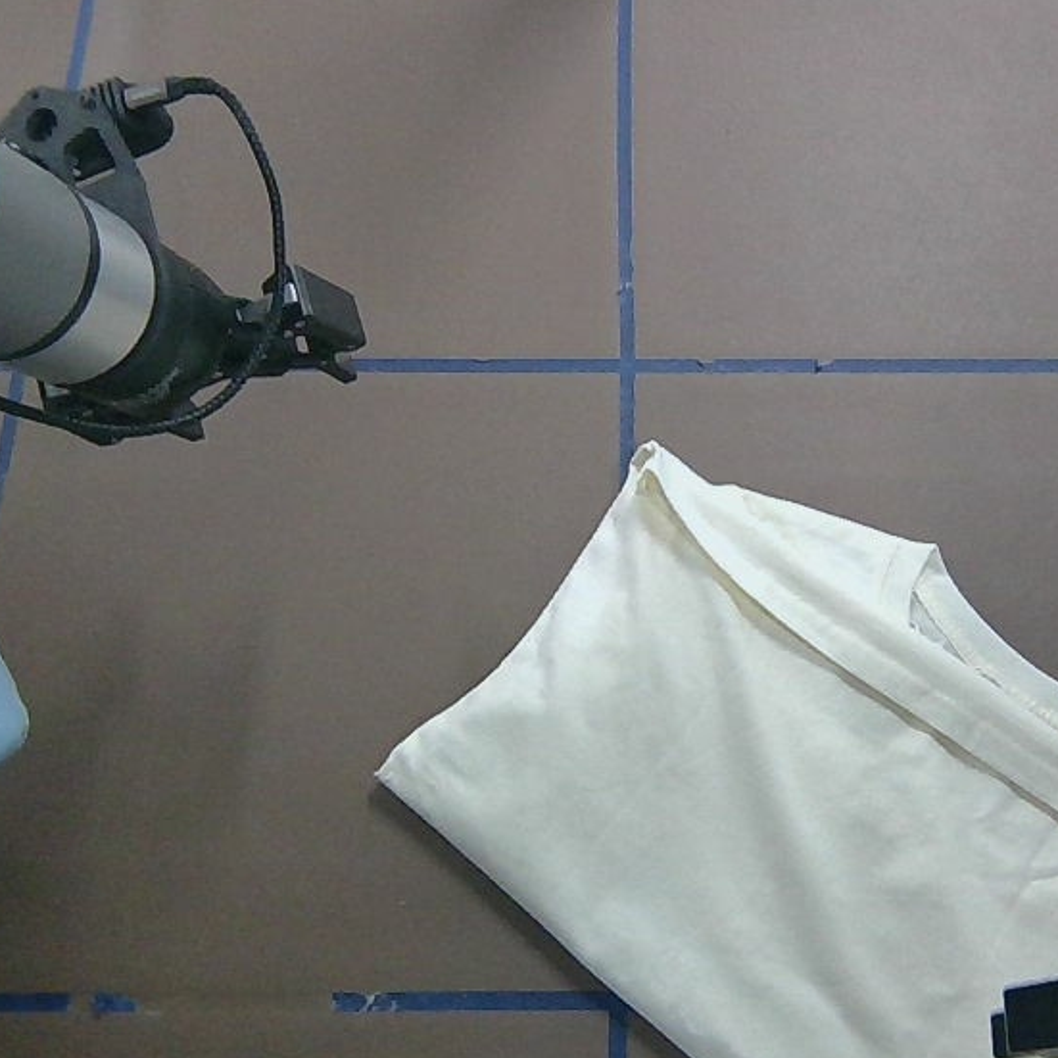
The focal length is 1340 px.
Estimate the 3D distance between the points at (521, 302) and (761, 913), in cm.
42.9
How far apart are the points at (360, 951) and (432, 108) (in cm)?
58.4
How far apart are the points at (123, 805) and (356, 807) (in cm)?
13.7
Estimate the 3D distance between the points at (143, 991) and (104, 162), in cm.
45.9
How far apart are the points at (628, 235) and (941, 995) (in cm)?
53.1
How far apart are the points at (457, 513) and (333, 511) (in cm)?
8.0
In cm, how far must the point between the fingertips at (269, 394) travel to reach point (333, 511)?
14.5
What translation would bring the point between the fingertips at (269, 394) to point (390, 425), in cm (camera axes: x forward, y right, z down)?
16.0, 3.4, 0.5
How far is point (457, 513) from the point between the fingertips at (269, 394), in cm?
16.8
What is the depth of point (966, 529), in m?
0.859
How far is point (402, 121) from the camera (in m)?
0.973
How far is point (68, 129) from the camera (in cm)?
57.9
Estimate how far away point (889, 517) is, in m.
0.859
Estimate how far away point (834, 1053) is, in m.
0.730
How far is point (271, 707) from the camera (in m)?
0.816
